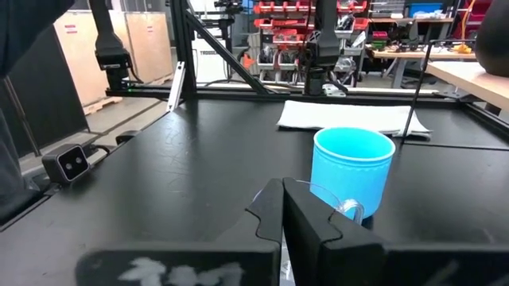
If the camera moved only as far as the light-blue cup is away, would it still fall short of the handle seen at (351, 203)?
no
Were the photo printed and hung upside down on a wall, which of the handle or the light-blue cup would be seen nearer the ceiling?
the handle
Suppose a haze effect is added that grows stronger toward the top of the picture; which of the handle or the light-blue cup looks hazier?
the light-blue cup
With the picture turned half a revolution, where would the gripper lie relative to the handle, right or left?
right
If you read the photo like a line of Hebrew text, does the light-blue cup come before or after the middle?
before
